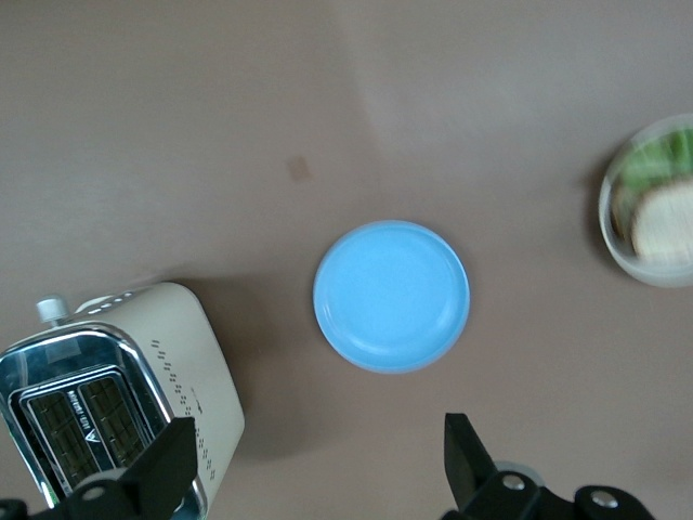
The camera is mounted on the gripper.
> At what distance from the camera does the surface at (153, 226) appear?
21.4 inches.
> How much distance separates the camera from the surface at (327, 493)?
24.7 inches.
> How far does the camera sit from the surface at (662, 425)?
23.7 inches.
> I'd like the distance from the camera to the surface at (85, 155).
20.7 inches.
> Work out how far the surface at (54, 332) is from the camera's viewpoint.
15.3 inches.
